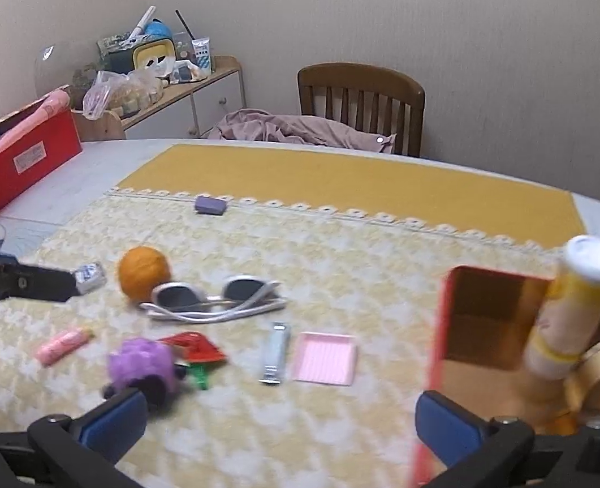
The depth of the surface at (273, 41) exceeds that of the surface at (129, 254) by 86.7 cm.
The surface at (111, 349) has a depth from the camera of 34.4 cm.
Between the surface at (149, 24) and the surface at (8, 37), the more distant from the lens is the surface at (149, 24).
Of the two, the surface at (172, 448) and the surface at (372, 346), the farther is the surface at (372, 346).
